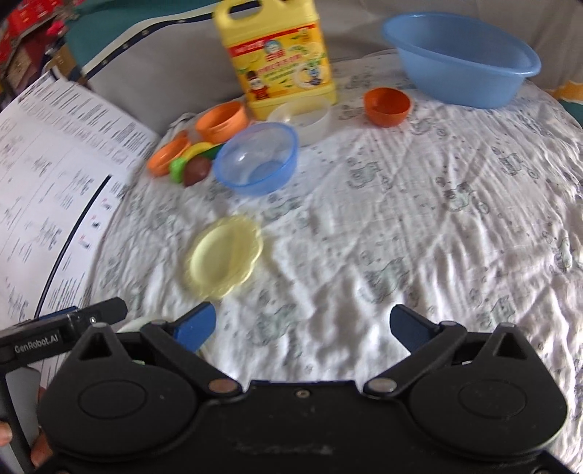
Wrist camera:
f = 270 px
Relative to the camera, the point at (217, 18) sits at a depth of 291 millimeters.
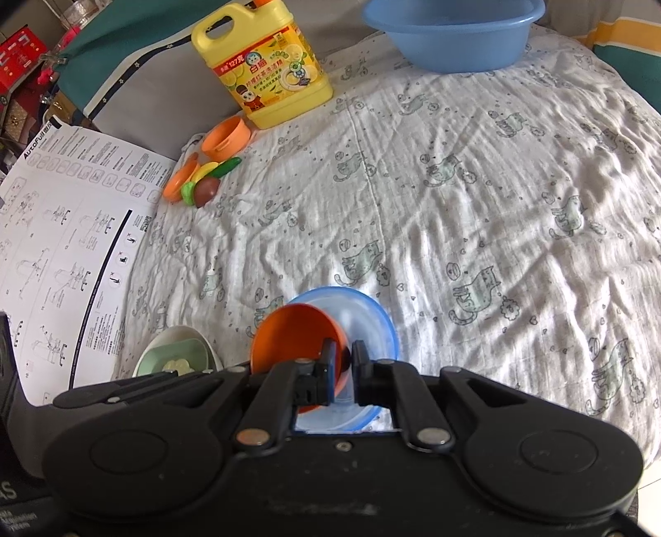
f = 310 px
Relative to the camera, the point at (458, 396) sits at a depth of 72 millimeters.
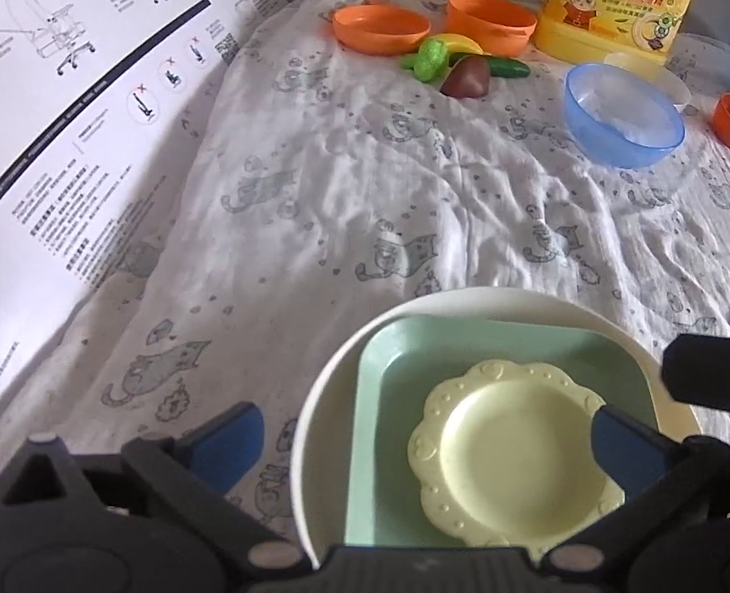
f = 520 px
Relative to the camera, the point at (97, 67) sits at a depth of 314 millimeters.
